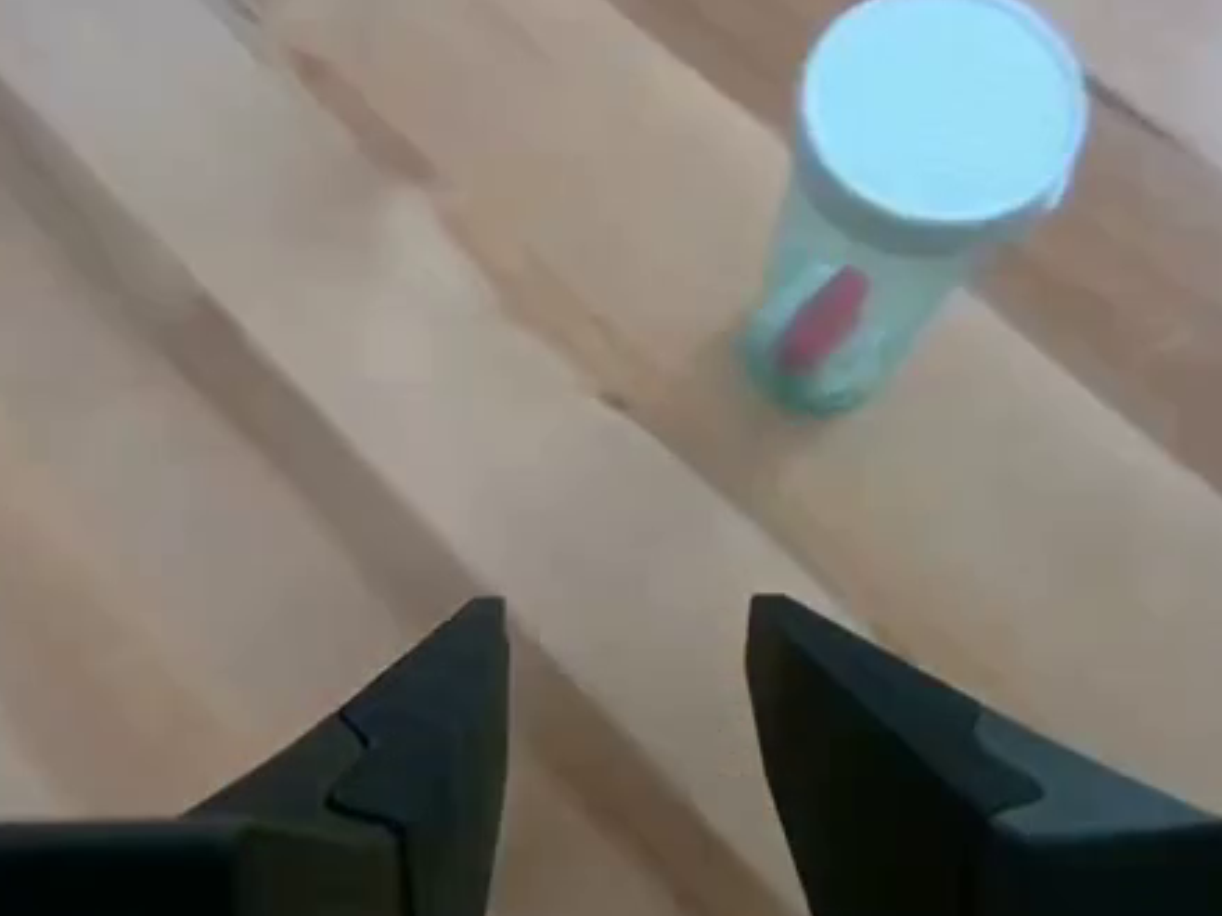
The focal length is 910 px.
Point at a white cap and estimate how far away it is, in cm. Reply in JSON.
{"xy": [945, 109], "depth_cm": 8.3}
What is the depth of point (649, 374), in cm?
14.8
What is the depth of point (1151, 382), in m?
0.14
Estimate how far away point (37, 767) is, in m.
0.14
